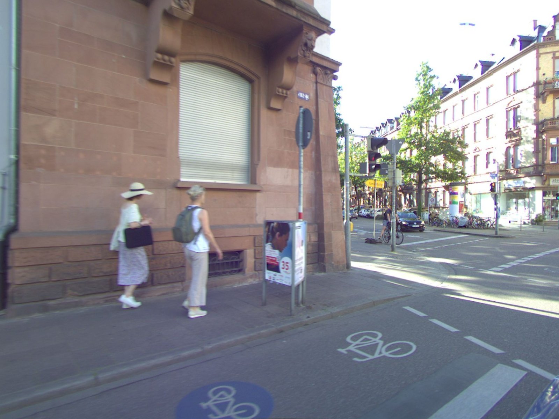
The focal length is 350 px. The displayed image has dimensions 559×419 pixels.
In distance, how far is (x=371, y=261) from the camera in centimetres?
947

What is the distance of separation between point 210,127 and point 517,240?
1594cm

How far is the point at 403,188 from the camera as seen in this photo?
61367 millimetres

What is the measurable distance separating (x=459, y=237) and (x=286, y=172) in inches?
565

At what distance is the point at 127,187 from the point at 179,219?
1180mm

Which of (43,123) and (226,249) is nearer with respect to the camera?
(43,123)

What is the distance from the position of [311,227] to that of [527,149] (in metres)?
34.7

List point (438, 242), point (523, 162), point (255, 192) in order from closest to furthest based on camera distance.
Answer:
point (255, 192), point (438, 242), point (523, 162)

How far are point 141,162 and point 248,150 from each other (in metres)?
2.27

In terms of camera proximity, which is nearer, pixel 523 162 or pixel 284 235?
pixel 284 235

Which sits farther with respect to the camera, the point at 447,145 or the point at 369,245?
the point at 447,145

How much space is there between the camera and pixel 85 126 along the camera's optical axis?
16.8 ft

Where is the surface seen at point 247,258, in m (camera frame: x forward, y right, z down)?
(6.82, -0.61, 0.92)

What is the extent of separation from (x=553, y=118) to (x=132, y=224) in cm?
3762

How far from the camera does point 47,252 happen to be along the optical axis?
15.6ft

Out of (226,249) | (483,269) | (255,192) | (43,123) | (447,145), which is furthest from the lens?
(447,145)

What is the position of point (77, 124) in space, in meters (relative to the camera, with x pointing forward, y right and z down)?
(5.05, -2.92, -1.19)

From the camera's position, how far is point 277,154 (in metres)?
7.35

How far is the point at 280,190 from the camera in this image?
24.4 ft

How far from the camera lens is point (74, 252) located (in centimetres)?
496

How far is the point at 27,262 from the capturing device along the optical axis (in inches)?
182

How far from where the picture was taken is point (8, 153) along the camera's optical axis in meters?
4.96

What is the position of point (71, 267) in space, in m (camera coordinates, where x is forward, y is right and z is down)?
(4.95, -2.92, 0.79)
